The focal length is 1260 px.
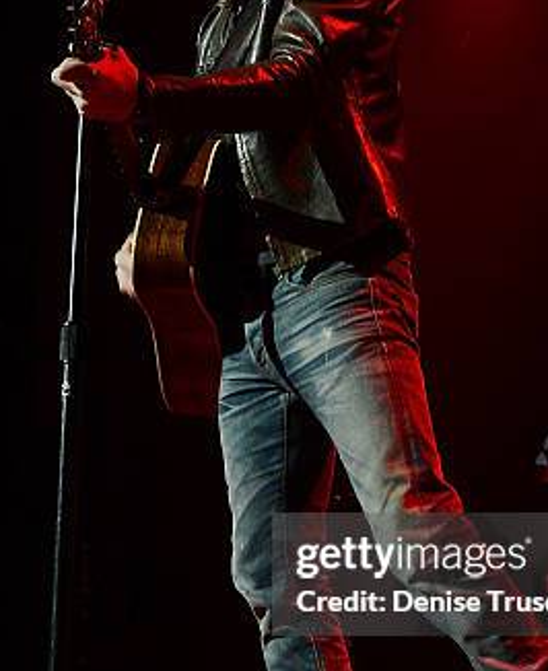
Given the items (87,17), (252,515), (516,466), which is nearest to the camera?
(87,17)

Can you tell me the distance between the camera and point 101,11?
1.86 meters

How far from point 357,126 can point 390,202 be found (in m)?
0.14

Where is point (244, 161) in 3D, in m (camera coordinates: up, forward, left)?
(0.29, 2.09, 0.05)

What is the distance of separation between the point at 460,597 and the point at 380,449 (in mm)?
244

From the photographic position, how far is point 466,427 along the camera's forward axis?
33.9ft

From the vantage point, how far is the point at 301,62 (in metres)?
1.91

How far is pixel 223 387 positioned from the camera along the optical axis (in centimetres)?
222

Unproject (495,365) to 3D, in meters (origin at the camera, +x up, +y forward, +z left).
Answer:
(-0.25, 10.54, -1.86)

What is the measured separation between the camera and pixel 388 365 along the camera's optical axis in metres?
1.91

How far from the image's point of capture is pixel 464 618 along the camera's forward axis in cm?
178

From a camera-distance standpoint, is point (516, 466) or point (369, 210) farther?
point (516, 466)

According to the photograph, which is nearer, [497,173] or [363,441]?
[363,441]

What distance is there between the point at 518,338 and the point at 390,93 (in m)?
8.66

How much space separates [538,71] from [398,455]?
9.39 meters

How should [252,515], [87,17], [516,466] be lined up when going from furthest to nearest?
[516,466]
[252,515]
[87,17]

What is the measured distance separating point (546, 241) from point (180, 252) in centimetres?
904

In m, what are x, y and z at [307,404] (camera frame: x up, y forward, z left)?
(-0.11, 2.05, -0.06)

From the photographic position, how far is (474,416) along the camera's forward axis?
1039cm

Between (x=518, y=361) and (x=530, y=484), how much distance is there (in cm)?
106

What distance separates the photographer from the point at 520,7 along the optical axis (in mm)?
10454

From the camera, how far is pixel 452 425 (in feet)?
33.6
